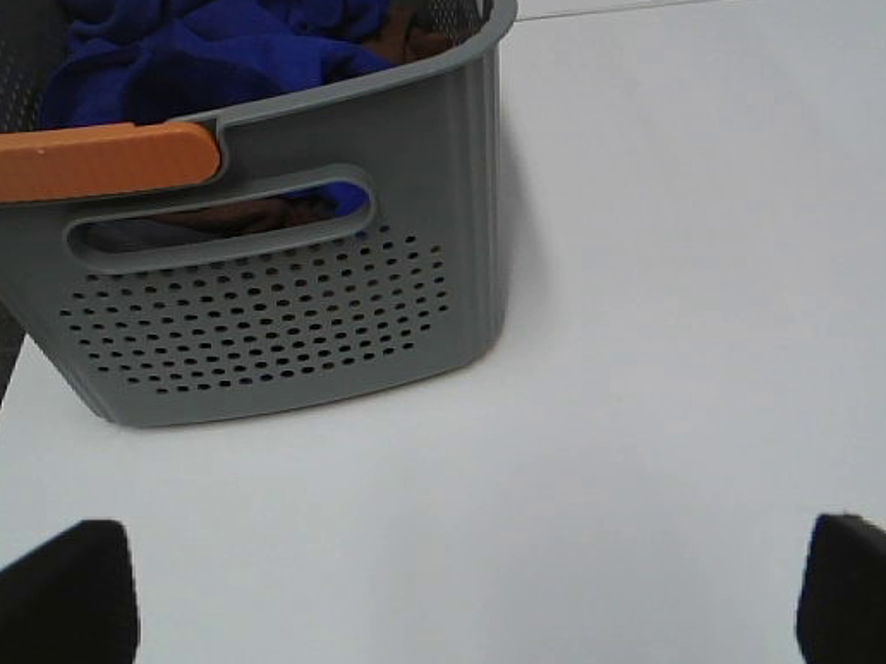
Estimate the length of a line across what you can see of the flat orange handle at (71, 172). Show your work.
Physical span ≈ 2.5 cm
Edge pixels: (68, 129), (73, 197)
Span in the image = √((73 − 68)² + (197 − 129)²) = 68 px
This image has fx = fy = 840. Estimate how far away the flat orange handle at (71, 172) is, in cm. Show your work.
Distance from the camera = focal length × physical span ÷ span in the image = 840 × 2.5 ÷ 68 = 30.9 cm
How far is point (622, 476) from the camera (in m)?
0.414
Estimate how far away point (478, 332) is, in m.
0.447
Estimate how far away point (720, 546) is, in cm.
38.7
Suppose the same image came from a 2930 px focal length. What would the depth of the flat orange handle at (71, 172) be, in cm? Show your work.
Distance from the camera = focal length × physical span ÷ span in the image = 2930 × 2.5 ÷ 68 = 107.7 cm
